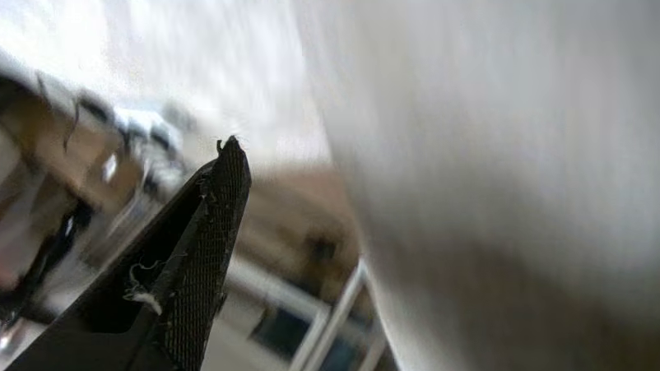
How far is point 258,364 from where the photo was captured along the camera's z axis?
126.7 centimetres

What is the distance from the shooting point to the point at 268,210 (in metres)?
1.34

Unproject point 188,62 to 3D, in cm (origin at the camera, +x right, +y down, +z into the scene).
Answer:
(-16.1, -14.3, 65.7)

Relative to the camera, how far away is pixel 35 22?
0.84 m

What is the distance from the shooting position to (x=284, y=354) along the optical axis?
1.22m

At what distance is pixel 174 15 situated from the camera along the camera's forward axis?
55.1 centimetres

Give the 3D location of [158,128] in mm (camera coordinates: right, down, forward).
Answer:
(-274, -92, 918)

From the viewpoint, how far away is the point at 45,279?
1798 millimetres

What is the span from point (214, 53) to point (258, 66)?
6.1cm

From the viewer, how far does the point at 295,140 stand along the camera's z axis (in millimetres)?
706

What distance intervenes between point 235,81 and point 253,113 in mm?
75

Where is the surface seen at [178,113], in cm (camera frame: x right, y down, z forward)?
(-23.4, -11.4, 88.9)

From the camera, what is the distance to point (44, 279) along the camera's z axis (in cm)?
179.3

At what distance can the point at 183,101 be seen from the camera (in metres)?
0.82
